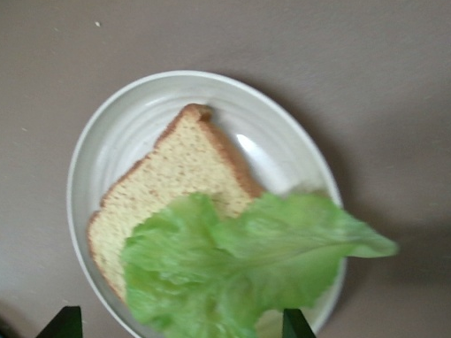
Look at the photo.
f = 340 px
Question: Give the pixel coordinates of the leaf. Answer can't see it if you can't see it.
Answer: (233, 280)

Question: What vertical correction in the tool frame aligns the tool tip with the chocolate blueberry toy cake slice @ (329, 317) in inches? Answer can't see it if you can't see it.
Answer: can't see it

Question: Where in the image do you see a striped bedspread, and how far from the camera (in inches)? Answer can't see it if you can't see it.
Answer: can't see it

